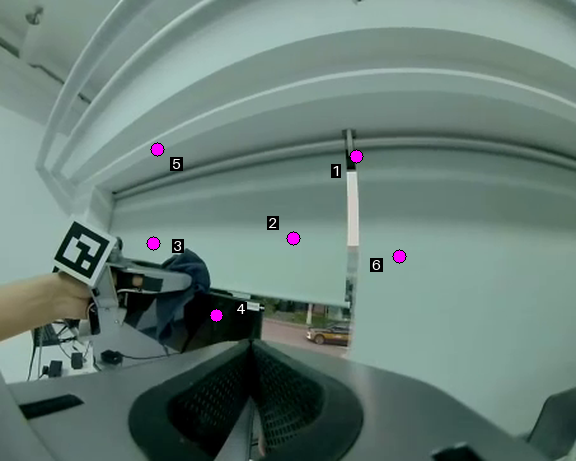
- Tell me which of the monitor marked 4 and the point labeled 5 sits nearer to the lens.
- Comparing how far the monitor marked 4 and the point labeled 5 are from the camera, the nearer is the monitor marked 4.
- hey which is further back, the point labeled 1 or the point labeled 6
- Out of the point labeled 1 and the point labeled 6, the one further from the camera is the point labeled 1.
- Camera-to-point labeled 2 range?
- The point labeled 2 appears at a camera distance of 715 mm.
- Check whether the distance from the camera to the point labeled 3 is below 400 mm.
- No
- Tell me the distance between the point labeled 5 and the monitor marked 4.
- Going straight from the point labeled 5 to the monitor marked 4 covers 963 mm.
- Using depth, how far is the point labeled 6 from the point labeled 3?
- Straight-line distance, the point labeled 6 to the point labeled 3: 1207 mm.
